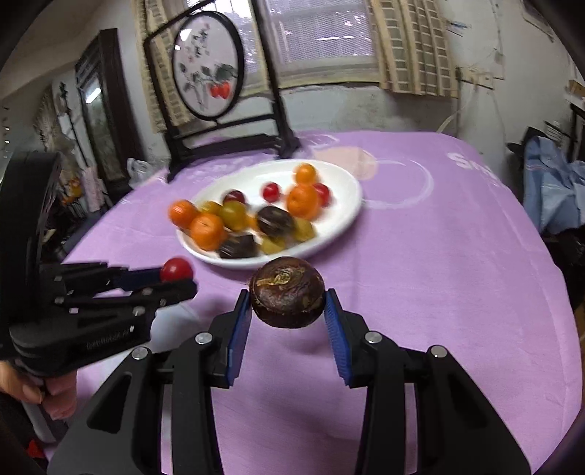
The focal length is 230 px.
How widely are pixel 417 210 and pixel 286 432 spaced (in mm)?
280

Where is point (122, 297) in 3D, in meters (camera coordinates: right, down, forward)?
(-0.093, 0.033, 0.097)

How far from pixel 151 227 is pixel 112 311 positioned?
1.110 feet

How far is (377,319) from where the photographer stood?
170mm

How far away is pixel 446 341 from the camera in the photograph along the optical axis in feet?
0.44

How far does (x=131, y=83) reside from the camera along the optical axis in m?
1.00

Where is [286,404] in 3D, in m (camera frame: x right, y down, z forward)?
(-0.003, 0.121, 0.132)

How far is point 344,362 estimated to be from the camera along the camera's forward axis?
0.233 feet

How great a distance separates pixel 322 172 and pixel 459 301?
0.906 ft

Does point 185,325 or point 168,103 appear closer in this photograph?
point 185,325

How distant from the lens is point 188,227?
0.886 feet

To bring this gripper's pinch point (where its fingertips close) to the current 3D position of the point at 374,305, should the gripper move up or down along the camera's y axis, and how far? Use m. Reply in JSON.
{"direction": "down", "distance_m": 0.021}

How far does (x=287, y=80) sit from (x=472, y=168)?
94.3 centimetres

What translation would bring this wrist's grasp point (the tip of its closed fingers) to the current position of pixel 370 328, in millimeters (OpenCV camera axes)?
(65, 37, 37)

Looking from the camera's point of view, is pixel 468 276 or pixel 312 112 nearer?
pixel 468 276

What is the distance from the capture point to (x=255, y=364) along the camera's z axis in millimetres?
163

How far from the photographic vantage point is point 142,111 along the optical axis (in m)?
1.17

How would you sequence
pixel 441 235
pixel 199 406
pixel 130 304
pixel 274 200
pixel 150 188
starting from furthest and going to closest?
pixel 150 188, pixel 274 200, pixel 441 235, pixel 130 304, pixel 199 406

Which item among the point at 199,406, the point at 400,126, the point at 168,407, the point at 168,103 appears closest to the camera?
the point at 199,406

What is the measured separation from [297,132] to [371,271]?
1.747 ft

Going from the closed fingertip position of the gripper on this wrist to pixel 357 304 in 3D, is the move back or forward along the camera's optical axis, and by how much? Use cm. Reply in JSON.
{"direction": "forward", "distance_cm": 5.8}

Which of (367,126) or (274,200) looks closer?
(274,200)

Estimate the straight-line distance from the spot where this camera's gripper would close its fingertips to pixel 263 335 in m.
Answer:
0.08

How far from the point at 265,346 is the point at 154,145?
1726 millimetres

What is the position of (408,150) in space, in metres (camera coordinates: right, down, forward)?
(0.238, -0.178, 0.382)

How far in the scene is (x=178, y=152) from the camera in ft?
1.88

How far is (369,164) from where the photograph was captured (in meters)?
0.37
